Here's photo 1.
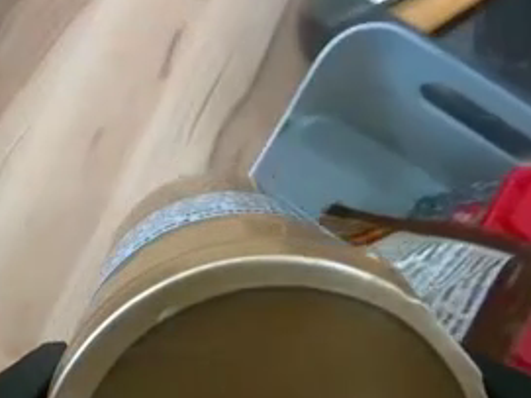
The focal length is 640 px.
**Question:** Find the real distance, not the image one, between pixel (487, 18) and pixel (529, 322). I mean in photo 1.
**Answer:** Straight-line distance, pixel (487, 18) to pixel (529, 322): 18.0 centimeters.

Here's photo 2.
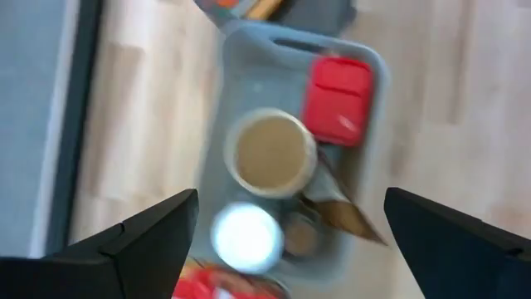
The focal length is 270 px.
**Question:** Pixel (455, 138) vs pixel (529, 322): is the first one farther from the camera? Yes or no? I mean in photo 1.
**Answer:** Yes.

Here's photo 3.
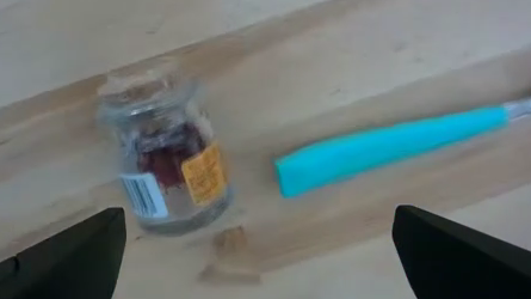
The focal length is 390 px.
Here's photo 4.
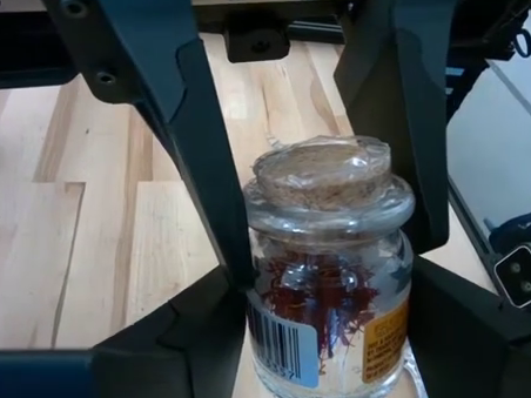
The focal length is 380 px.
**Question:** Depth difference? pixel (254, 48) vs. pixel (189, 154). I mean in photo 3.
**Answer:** Behind pixel (189, 154), at a greater camera distance, sits pixel (254, 48), by 2.8 centimeters.

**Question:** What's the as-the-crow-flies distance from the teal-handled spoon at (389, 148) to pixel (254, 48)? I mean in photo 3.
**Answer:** Straight-line distance, the teal-handled spoon at (389, 148) to pixel (254, 48): 7.5 centimeters.

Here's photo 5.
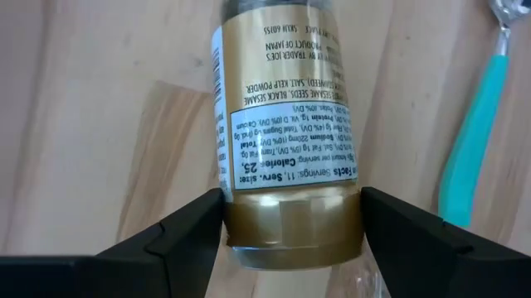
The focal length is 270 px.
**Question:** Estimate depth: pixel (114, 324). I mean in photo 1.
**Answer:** The image puts pixel (114, 324) at a depth of 7.4 centimeters.

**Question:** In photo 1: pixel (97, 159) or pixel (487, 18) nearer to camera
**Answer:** When pixel (97, 159) and pixel (487, 18) are compared by distance to the camera, the closer is pixel (97, 159).

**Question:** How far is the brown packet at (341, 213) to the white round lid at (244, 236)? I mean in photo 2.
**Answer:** Taking depth into account, the brown packet at (341, 213) and the white round lid at (244, 236) are 7.6 centimeters apart.

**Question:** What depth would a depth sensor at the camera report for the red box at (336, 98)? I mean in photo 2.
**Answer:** The distance from the camera to the red box at (336, 98) is 20.5 centimeters.

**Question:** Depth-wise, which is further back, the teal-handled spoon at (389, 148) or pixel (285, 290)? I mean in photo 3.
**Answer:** Of the teal-handled spoon at (389, 148) and pixel (285, 290), the camera is farther from pixel (285, 290).

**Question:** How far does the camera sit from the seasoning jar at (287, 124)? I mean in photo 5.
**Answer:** Relative to the camera, the seasoning jar at (287, 124) sits at a depth of 9.2 centimeters.

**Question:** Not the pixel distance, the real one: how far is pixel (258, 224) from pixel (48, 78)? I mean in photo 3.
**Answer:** Pixel (258, 224) and pixel (48, 78) sit about 11.6 centimeters from each other.

